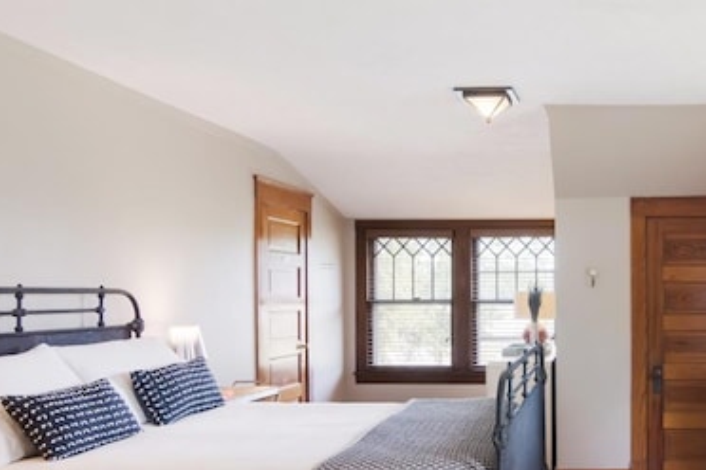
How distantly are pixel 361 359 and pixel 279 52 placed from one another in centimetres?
442

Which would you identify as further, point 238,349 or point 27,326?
point 238,349

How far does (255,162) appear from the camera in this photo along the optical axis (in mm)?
5812

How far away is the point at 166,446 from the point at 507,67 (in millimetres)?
2234

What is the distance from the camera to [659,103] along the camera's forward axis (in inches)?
179

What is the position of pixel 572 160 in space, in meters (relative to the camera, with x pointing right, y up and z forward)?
(1.32, 0.45, 4.93)

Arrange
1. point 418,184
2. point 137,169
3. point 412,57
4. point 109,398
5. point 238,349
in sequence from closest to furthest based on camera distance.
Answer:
point 109,398, point 412,57, point 137,169, point 238,349, point 418,184

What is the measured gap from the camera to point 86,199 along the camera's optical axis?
4.03 metres

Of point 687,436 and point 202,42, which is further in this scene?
point 687,436

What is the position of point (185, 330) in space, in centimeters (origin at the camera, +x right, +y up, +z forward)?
(-89, -51, 446)

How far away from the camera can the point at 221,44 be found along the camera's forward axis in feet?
11.7

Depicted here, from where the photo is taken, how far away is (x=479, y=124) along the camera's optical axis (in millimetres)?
5077

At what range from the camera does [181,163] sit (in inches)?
191

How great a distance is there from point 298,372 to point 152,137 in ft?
8.07

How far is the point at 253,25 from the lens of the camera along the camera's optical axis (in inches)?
131

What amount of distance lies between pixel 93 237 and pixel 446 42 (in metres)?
1.90

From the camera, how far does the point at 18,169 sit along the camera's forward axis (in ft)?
11.9

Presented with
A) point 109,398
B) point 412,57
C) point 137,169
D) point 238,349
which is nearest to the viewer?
point 109,398

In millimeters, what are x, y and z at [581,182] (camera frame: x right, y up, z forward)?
(1428, 325, 5112)

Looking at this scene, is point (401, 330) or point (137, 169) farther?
point (401, 330)

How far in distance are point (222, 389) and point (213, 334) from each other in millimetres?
377

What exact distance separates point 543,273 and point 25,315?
499cm

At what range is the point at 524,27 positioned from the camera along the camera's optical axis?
10.7 feet
